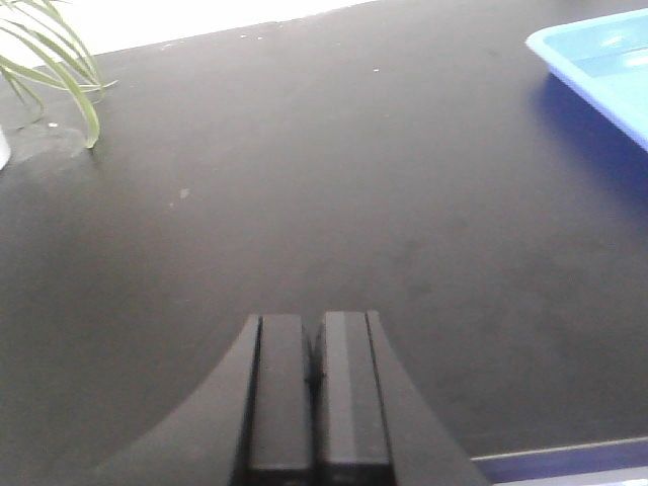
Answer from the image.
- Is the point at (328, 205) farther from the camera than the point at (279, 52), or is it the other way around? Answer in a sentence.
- The more distant is the point at (279, 52).
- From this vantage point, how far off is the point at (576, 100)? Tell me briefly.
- 41.8 centimeters.
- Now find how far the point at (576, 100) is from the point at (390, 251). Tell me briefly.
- ~23.2 centimeters
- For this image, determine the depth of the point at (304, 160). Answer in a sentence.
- I'd estimate 42.7 centimeters.
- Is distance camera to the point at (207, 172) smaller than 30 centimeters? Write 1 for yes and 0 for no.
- 0
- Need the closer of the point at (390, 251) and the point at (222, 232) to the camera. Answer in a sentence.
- The point at (390, 251) is the nearer one.
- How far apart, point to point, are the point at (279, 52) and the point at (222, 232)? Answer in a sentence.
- That's roughly 37.9 centimeters.
